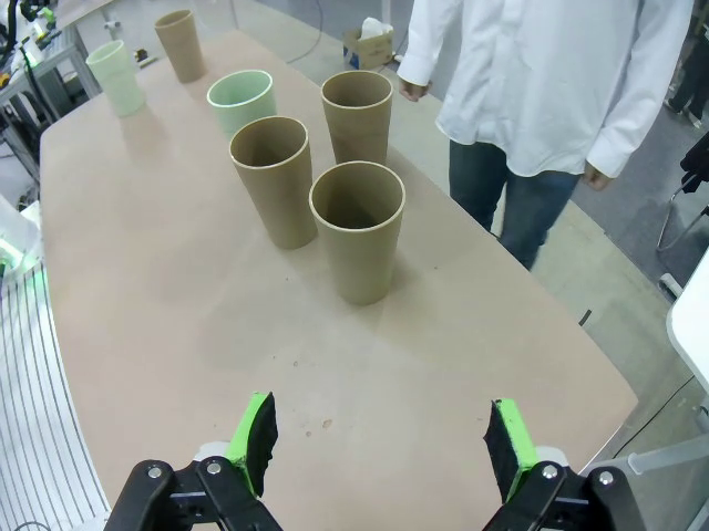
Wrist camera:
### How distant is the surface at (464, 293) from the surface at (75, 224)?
approx. 25.7 inches

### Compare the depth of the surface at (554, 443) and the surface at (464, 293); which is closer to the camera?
the surface at (554, 443)

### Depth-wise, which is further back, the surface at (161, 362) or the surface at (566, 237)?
the surface at (566, 237)

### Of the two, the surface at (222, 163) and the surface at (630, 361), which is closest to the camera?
the surface at (222, 163)

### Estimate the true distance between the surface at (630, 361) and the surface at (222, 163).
approx. 60.7 inches

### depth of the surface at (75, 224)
approx. 22.9 inches

